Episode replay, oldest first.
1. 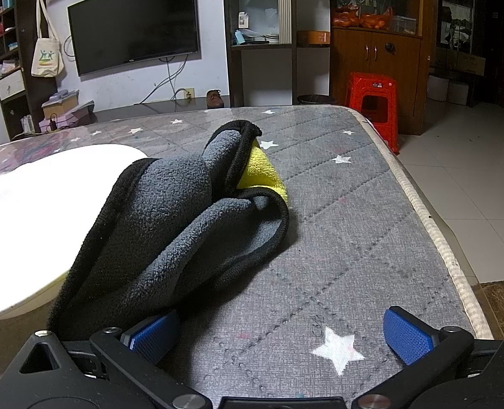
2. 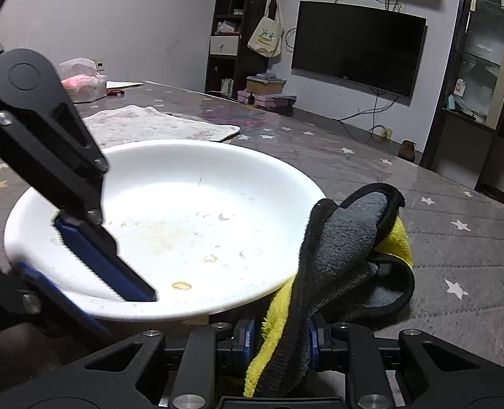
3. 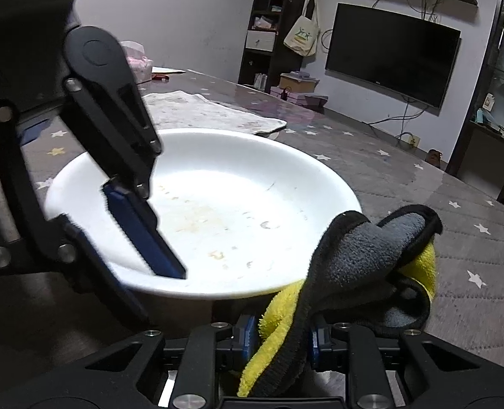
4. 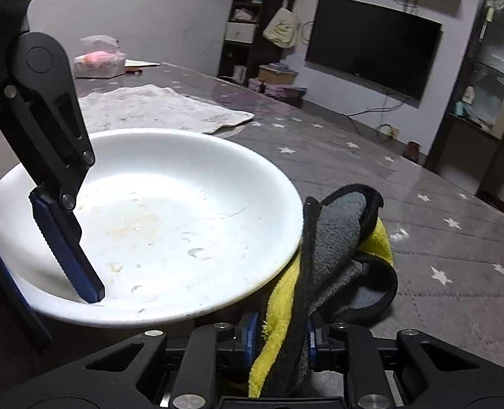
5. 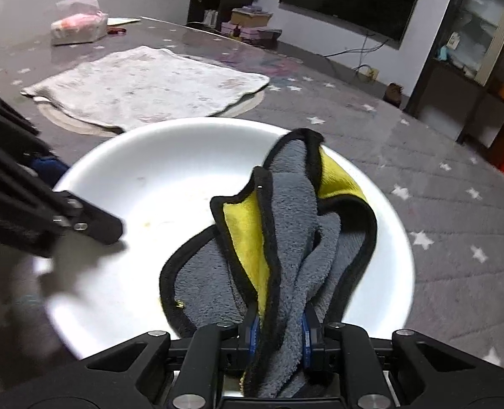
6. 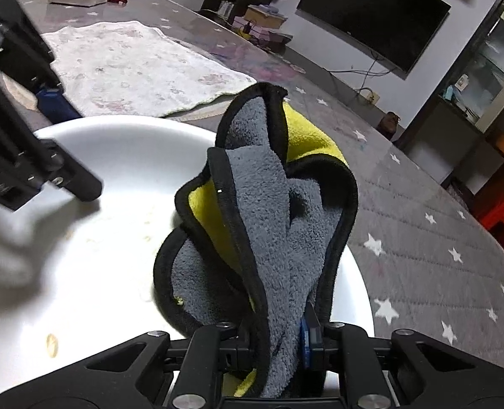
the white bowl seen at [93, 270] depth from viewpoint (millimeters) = 151
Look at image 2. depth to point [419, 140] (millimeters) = 1999
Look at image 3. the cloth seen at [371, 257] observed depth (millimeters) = 131
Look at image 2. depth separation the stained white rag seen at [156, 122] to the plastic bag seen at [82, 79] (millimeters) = 124
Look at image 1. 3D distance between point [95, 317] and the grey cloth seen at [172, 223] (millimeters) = 57
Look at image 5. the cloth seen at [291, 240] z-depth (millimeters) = 139
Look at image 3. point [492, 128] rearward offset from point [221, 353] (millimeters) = 1350
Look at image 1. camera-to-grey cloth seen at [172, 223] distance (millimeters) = 147
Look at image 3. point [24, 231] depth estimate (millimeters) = 94
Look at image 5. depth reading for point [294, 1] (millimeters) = 2128
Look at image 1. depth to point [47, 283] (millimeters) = 127
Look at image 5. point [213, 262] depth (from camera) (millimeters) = 168
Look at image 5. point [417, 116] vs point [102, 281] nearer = point [102, 281]
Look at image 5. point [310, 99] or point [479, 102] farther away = point [479, 102]
